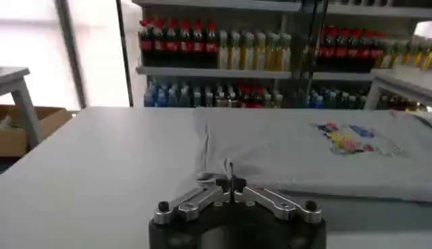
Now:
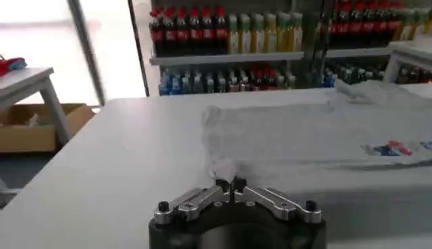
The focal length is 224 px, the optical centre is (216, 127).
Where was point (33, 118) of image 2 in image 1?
[5, 119]
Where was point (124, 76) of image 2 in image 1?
[109, 83]
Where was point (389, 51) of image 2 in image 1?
[371, 78]
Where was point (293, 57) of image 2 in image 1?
[281, 77]
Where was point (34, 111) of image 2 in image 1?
[8, 113]
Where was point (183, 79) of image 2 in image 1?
[170, 90]
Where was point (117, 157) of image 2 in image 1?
[81, 173]
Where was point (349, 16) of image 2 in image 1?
[335, 41]
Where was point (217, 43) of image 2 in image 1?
[206, 57]
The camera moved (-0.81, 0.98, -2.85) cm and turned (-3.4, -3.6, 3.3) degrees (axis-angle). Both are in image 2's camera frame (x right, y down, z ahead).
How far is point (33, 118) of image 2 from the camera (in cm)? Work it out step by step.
In image 1: (5, 119)
Lens distortion: small
With the camera's turn undone = (5, 119) rotated by (3.4, 3.6, -3.3) degrees = (29, 118)
Shift in x = 29 - 33 = -4 px, too small to triangulate
Depth ~ 184.8 cm
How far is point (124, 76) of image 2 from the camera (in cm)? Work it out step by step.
In image 1: (109, 83)
Lens distortion: small
With the camera's turn undone = (109, 83) rotated by (3.4, 3.6, -3.3) degrees = (122, 76)
Shift in x = 122 - 124 = -2 px, too small to triangulate
Depth ~ 196.8 cm
